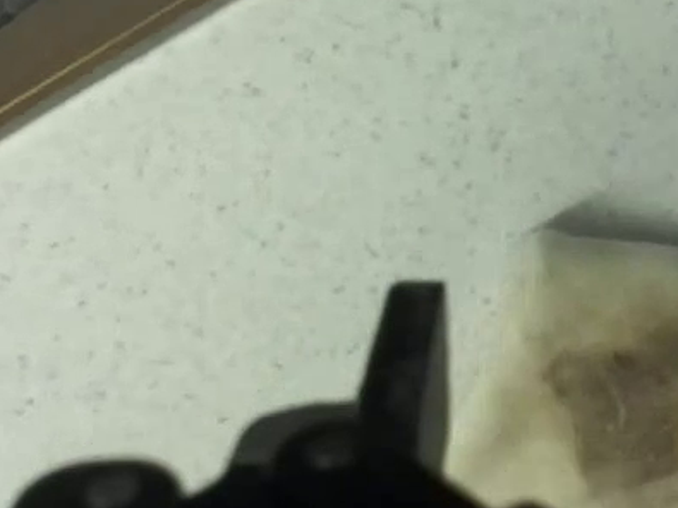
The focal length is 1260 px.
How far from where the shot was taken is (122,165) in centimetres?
36.2

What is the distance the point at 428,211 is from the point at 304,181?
36mm

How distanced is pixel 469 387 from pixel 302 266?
0.062 m

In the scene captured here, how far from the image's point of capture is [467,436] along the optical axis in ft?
1.274

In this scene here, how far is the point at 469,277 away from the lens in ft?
1.195

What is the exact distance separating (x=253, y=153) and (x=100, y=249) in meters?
0.055

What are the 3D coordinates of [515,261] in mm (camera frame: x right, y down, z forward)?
(51, 2, 360)

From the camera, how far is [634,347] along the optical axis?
0.362 metres

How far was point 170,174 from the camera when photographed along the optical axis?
1.185 ft

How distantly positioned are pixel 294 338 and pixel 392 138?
0.072 meters

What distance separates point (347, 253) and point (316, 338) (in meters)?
0.031

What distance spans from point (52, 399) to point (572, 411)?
0.514 feet

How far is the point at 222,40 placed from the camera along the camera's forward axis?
340 mm

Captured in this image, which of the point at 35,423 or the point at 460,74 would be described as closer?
the point at 460,74

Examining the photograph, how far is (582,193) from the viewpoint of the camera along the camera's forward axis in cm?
34.9

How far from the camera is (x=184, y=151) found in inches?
14.07

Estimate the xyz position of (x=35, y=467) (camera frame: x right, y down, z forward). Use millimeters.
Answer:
(-92, 65, 416)

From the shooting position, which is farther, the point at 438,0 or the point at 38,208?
the point at 38,208

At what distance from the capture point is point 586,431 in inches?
14.93

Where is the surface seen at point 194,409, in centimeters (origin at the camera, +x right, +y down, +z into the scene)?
(-4.2, 4.7, 39.9)

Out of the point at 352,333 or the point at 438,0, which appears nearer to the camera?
the point at 438,0
